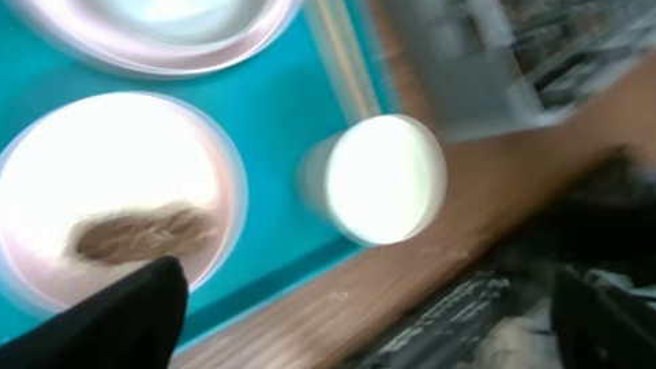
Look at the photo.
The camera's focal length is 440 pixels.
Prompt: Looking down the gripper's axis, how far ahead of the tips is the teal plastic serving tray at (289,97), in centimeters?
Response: The teal plastic serving tray at (289,97): 25.1cm.

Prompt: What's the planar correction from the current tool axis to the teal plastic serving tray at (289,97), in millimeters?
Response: The gripper should go 64mm to the left and 62mm down.

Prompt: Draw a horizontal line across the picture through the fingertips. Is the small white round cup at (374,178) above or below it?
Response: In the picture, the small white round cup at (374,178) is above the fingertips.

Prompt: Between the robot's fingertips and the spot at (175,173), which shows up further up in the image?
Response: The spot at (175,173) is further up in the image.

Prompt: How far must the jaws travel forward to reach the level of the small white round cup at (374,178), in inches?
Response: The small white round cup at (374,178): 7.1in.

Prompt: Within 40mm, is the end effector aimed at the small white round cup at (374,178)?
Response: No

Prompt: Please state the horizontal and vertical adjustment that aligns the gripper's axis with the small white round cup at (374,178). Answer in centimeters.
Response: The alignment correction needed for the small white round cup at (374,178) in the gripper's frame is 0.2cm to the right and 9.1cm down.

